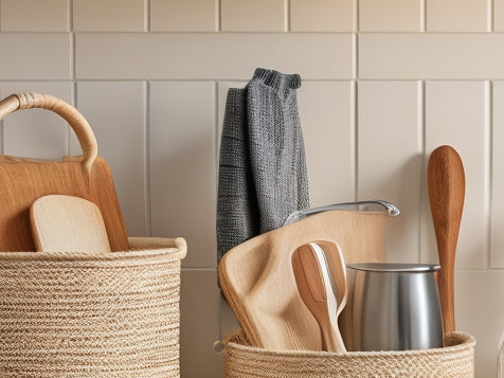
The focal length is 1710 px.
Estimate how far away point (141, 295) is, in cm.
131.0
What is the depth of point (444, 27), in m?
1.53
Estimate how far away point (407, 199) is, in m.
1.54
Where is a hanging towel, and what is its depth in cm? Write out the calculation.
Pixel: (261, 158)
Edge pixels: (244, 240), (273, 71)
Span in pixels = √((273 - 244)² + (240 - 71)²) = 171 px
True span ≈ 14.8 cm
Distance = focal length × true span / span in pixels = 1710 × 14.8 / 171 = 148.0 cm
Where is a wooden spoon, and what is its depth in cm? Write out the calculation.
Pixel: (447, 221)
Edge pixels: (445, 145), (447, 331)
Span in pixels = √((447 - 445)² + (331 - 145)²) = 186 px
True span ≈ 16.5 cm
Distance = focal length × true span / span in pixels = 1710 × 16.5 / 186 = 151.7 cm
